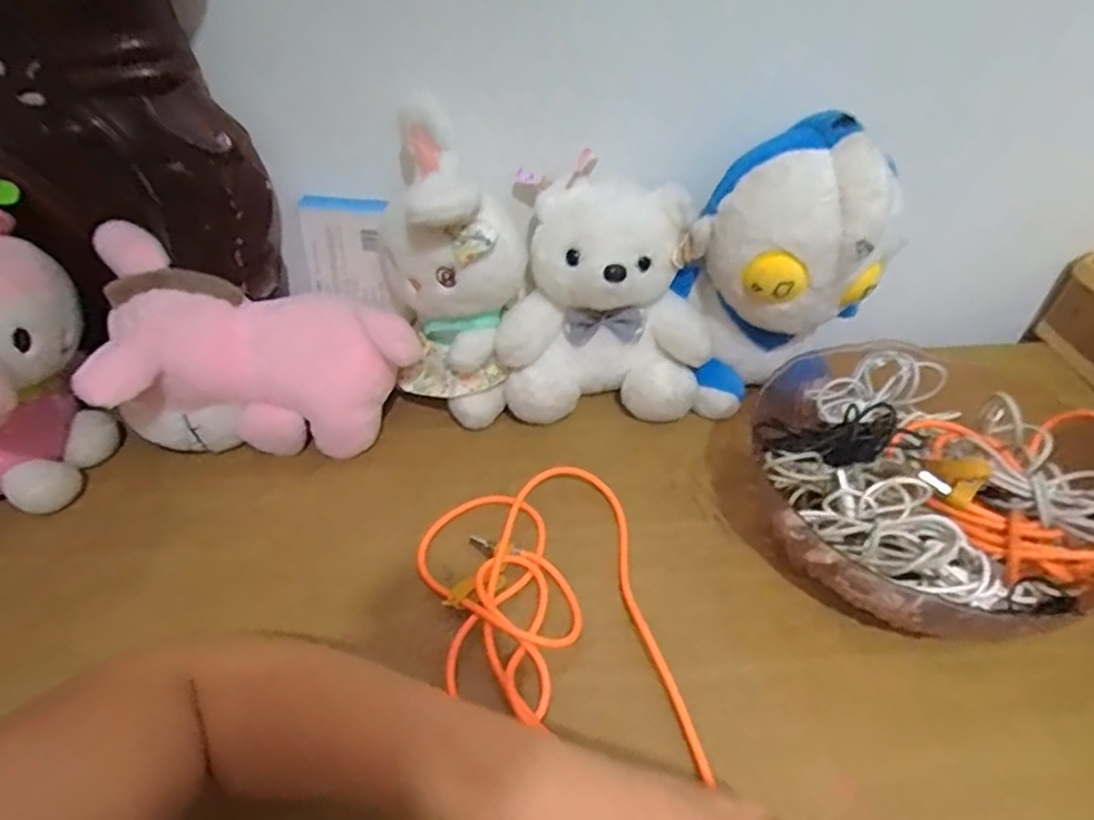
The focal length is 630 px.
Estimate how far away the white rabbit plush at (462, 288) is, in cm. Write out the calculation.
Edge pixels: (408, 108), (478, 429)
True size ≈ 27.9 cm
Size in pixels = √((478 − 408)² + (429 − 108)²) = 329 px
Depth = focal length × true size / size in pixels = 630 × 27.9 / 329 = 53.4 cm
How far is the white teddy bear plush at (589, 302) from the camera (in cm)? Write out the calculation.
Edge pixels: (555, 183), (555, 421)
True size ≈ 20.9 cm
Size in pixels = 421 − 183 = 238 px
Depth = focal length × true size / size in pixels = 630 × 20.9 / 238 = 55.3 cm
